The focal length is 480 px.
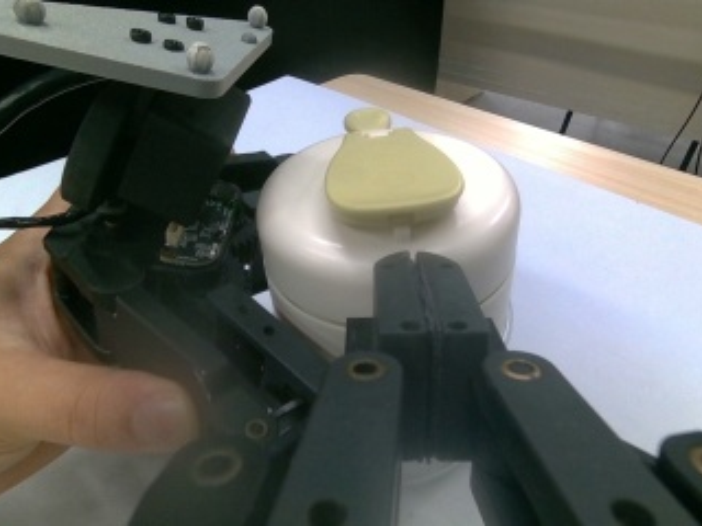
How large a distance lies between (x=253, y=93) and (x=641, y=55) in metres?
1.161

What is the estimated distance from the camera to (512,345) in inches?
9.24

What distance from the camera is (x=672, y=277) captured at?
0.260 m

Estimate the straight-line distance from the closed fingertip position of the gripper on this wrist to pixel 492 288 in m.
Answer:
0.021

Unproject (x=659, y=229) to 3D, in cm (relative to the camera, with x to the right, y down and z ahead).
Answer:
(19.5, -2.2, 29.3)

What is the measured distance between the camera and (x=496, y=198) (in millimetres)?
117

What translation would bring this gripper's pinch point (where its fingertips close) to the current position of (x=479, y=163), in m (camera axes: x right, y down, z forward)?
(0.024, -0.036, 0.026)

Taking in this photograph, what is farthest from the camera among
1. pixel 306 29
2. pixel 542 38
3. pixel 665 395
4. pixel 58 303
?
pixel 542 38

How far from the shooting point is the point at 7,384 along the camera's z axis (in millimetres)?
120

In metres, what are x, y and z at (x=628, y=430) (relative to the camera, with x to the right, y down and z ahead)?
(0.117, 0.071, 0.196)

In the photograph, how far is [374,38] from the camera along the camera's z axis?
3.532 ft

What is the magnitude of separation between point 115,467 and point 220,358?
0.134 metres

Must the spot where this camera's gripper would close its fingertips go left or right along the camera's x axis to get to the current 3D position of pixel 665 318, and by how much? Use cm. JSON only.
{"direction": "right", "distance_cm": 14.9}

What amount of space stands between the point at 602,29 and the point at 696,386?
1338mm

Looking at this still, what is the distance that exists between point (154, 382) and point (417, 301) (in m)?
0.070

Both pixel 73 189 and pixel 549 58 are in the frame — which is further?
pixel 549 58

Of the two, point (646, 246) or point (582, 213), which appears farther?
point (582, 213)

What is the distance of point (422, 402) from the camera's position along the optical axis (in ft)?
0.259

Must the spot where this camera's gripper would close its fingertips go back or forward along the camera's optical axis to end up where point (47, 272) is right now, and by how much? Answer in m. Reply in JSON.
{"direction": "forward", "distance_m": 0.033}

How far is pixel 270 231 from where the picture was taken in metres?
0.123

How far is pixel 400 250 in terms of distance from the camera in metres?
0.102

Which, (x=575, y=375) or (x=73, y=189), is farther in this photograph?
(x=575, y=375)

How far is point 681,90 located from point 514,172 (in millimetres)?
1162

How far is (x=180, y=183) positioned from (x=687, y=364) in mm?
234

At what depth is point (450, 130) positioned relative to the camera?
46.7cm

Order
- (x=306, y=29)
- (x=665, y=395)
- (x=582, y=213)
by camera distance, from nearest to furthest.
(x=665, y=395) → (x=582, y=213) → (x=306, y=29)

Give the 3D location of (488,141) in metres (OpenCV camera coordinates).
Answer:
(0.129, -0.115, 0.444)
